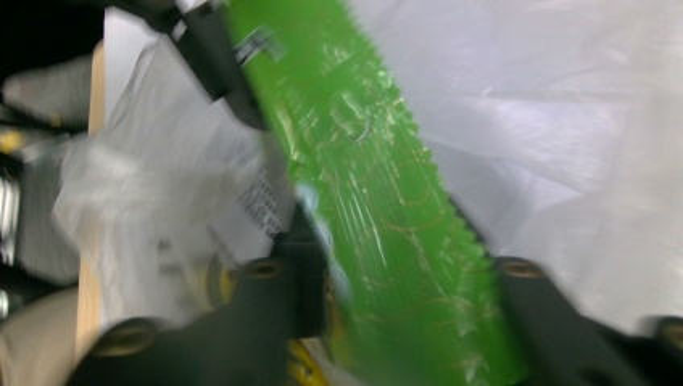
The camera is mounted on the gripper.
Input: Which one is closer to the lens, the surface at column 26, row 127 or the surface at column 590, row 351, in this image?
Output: the surface at column 590, row 351
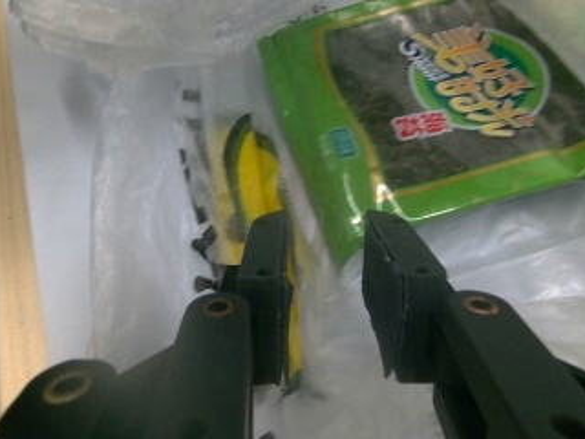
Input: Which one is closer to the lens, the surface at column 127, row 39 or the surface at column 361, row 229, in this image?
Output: the surface at column 361, row 229
